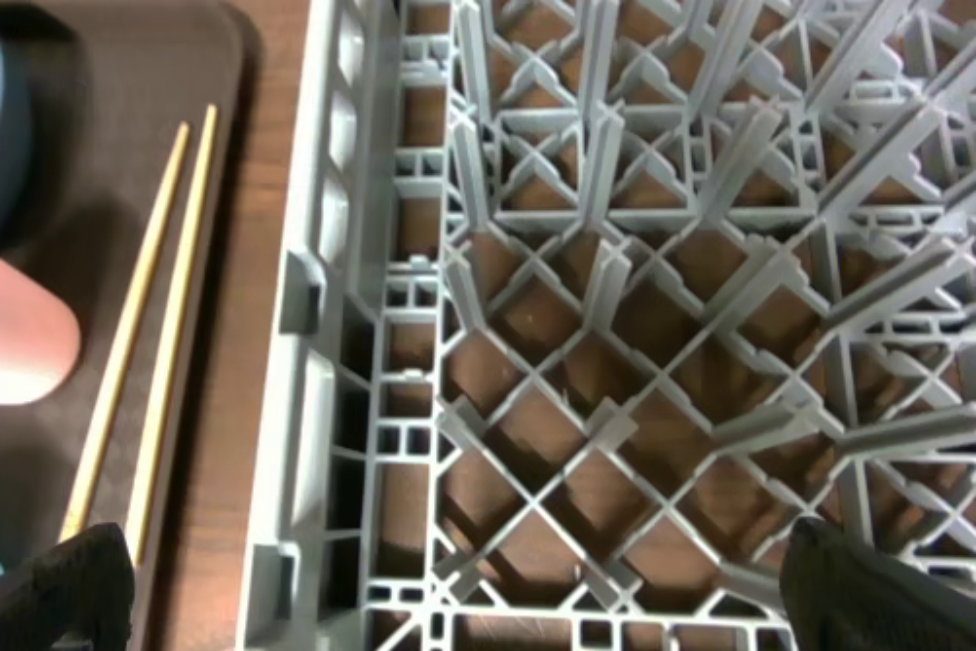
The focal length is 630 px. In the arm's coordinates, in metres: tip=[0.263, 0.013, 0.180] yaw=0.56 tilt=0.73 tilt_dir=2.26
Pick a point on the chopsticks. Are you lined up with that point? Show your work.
Chopsticks: at (127, 326)
Spot straight below the gripper: (512, 551)
Error right in the image ≈ -0.188 m
Error up in the image ≈ 0.105 m
Image right, in the arm's axes = (cos(yaw), sin(yaw)) = (cos(0.56), sin(0.56)) = (0.847, 0.531)
Image up, in the arm's axes = (-sin(yaw), cos(yaw)) = (-0.531, 0.847)
Move = error right × image right + error up × image up = -0.188 × (0.847, 0.531) + 0.105 × (-0.531, 0.847) = (-0.215, -0.011) m
Goal = tip + move = (0.263, 0.013) + (-0.215, -0.011) = (0.048, 0.002) m
Distance to move = √((-0.215)² + (-0.011)²) = 0.215 m
Lined up (within 0.02 m)? 0.215 ≥ 0.02, so no
